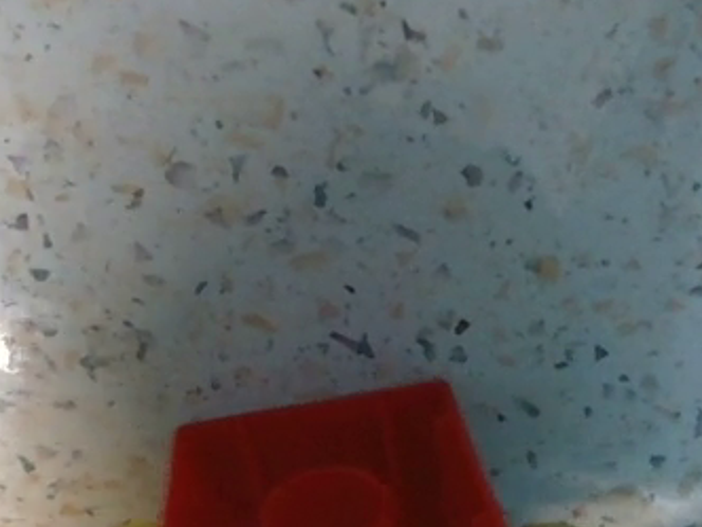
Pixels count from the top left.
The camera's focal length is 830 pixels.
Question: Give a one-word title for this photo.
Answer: Speckles

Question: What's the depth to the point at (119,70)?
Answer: That's 79 millimetres.

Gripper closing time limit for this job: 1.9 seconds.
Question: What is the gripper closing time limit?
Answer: 1.9 seconds

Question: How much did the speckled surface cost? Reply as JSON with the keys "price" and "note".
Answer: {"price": null, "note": "The photo can't show what the surface cost."}

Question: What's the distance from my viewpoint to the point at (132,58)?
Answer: Close to 79 millimetres.

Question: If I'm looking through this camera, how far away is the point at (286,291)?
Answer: The point at (286,291) sits about 90 millimetres away.

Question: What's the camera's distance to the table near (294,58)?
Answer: Around 80 millimetres.

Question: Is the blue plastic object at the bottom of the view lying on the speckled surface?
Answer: The plastic object at the bottom is red, not blue.

